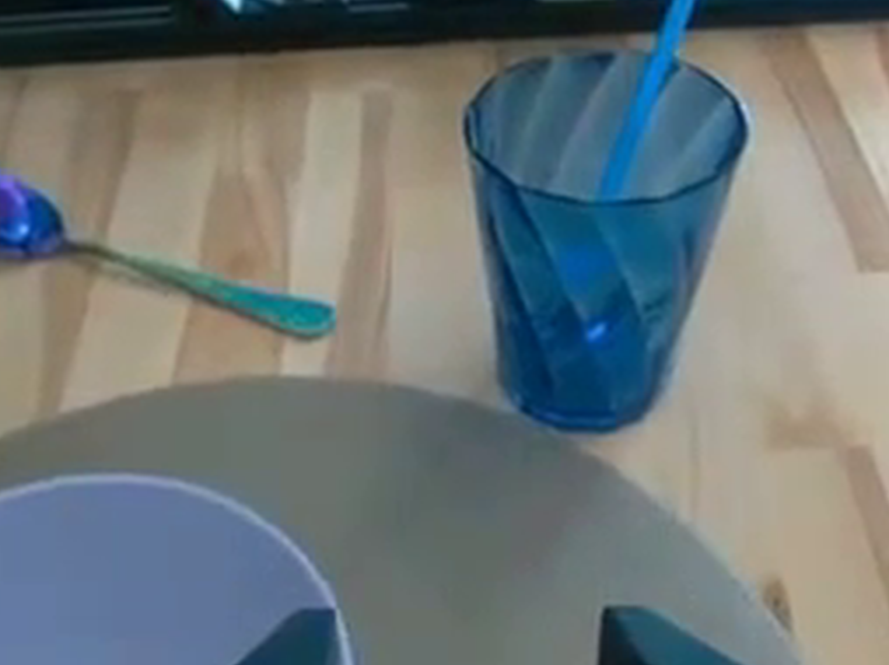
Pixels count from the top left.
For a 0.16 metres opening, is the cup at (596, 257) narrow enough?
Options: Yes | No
Yes
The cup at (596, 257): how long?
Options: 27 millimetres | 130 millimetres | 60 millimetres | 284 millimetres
130 millimetres
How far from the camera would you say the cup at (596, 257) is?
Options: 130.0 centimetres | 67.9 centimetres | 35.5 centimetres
35.5 centimetres
